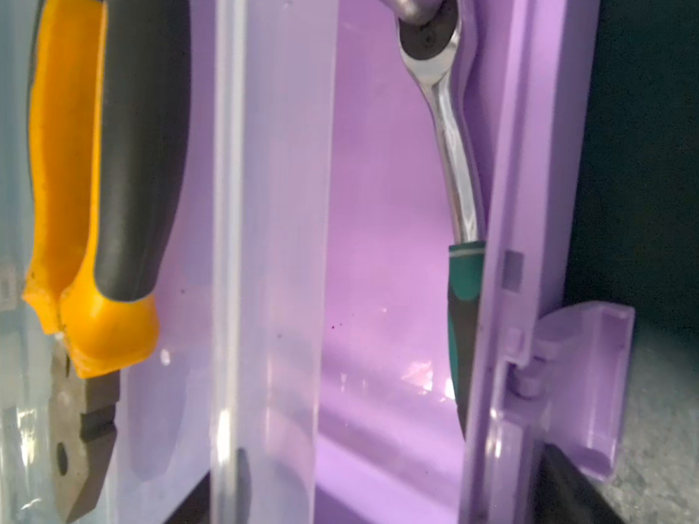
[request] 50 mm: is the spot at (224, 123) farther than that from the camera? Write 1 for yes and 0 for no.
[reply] 1
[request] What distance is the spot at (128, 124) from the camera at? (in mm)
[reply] 103 mm
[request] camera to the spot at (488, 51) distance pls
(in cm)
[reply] 13.7 cm
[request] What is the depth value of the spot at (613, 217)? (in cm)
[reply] 12.5 cm
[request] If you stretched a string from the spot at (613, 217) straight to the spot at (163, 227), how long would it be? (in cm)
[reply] 12.9 cm
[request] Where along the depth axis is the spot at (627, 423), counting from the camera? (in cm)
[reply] 12.9 cm
